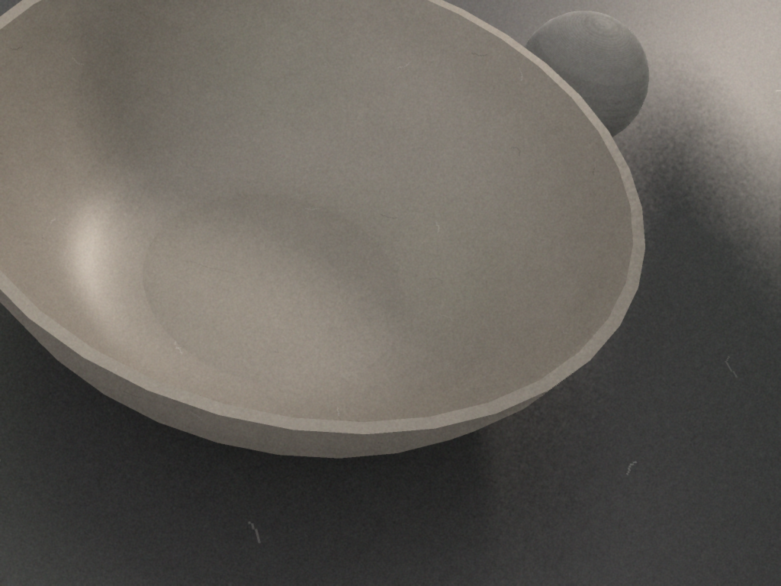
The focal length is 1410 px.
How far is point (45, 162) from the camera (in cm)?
34.8
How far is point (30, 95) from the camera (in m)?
0.347
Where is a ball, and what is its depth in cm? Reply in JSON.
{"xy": [596, 63], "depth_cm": 40.4}
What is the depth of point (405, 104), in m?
0.390
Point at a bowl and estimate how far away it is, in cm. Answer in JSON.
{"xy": [306, 216], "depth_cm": 37.8}
